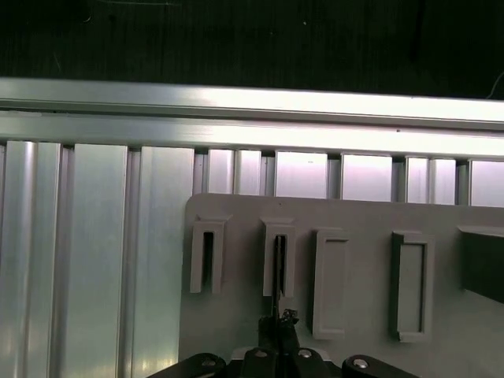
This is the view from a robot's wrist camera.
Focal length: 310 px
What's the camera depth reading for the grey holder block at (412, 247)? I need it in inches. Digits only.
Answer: 6.7
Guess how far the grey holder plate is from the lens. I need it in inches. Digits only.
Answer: 7.1
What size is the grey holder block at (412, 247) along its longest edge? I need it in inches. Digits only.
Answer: 2.3
